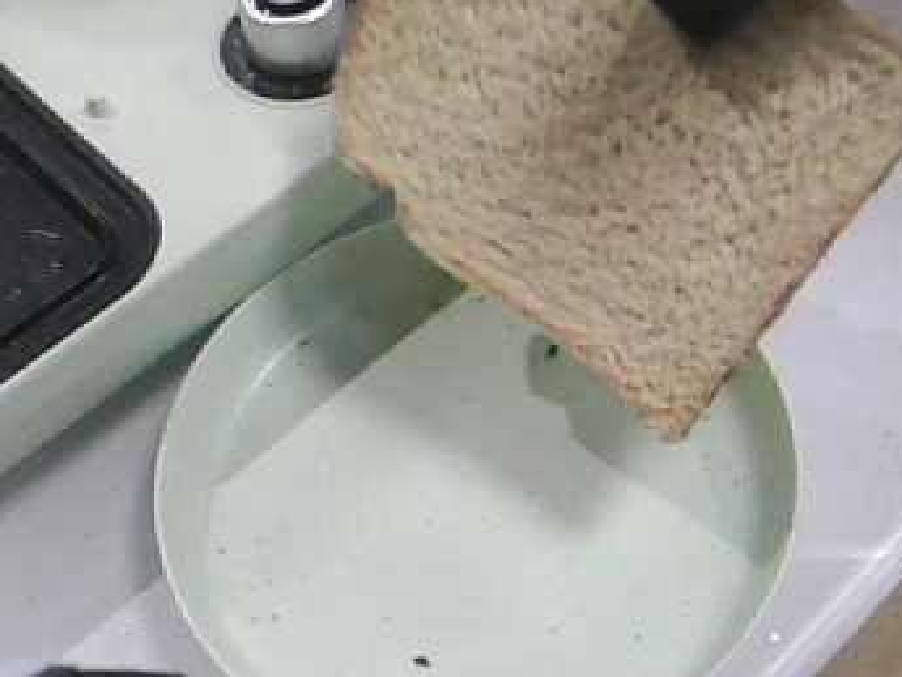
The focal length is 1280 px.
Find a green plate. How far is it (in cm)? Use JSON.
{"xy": [440, 552], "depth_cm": 37.1}
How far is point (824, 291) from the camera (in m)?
0.41
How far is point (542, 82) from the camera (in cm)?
31.7
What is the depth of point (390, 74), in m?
0.33
